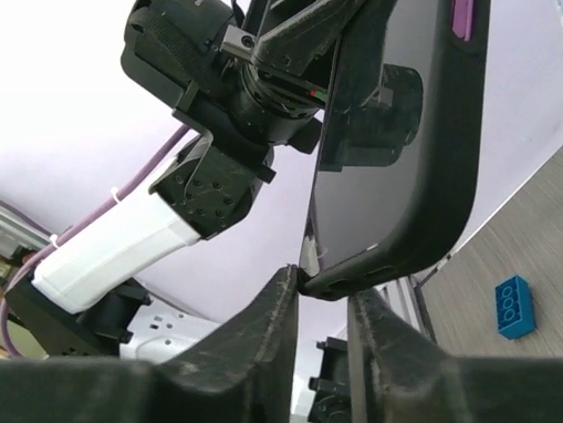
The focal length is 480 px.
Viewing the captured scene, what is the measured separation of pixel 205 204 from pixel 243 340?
0.269 m

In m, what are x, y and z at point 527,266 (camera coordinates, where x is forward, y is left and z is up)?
(0.525, -0.284, -0.063)

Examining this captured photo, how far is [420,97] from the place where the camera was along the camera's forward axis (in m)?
0.091

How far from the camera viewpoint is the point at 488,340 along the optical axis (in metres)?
0.510

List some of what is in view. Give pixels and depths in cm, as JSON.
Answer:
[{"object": "case", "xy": [413, 125], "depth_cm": 9.1}]

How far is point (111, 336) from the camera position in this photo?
1.533 ft

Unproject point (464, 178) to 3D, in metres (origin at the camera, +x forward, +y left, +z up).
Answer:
(0.081, -0.032, 0.006)

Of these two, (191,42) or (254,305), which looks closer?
(254,305)

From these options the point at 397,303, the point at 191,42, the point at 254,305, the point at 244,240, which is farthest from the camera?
the point at 244,240

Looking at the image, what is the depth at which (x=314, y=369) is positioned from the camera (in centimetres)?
46.6

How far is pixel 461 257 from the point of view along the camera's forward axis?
0.656 metres

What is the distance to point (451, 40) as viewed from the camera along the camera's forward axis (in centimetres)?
9.0

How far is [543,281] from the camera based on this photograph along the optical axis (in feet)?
1.598

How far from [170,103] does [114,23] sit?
417 millimetres

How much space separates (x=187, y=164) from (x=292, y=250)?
17.84 inches

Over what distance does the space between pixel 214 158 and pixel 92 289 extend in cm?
18.9

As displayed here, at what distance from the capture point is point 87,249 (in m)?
0.415

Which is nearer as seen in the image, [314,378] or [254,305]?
[254,305]
